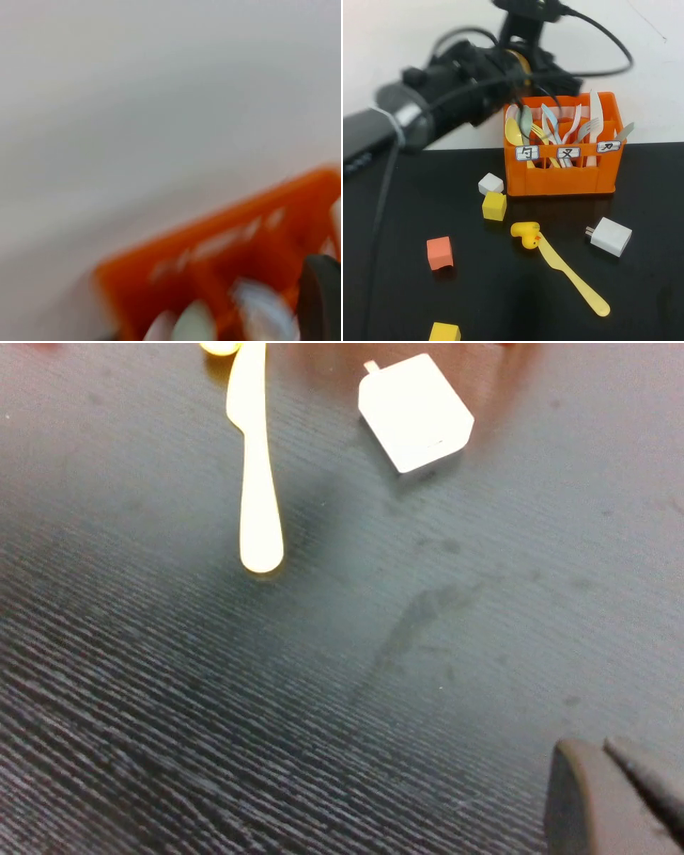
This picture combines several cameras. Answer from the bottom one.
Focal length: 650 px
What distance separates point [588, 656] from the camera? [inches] 13.3 inches
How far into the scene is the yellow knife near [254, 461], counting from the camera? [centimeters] 37.9 centimeters
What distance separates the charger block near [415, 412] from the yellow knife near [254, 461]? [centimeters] 9.7 centimeters
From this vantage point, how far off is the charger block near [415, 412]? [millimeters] 365 millimeters
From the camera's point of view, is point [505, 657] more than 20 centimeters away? yes
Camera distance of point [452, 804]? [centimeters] 30.7 centimeters
